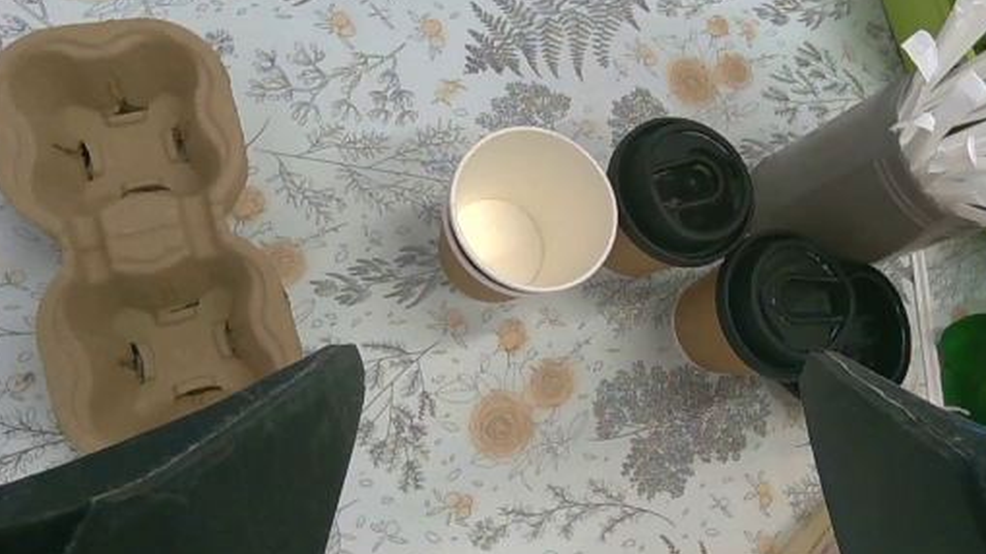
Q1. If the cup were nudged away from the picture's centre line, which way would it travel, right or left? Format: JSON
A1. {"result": "right"}

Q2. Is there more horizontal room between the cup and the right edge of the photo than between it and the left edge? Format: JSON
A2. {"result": "no"}

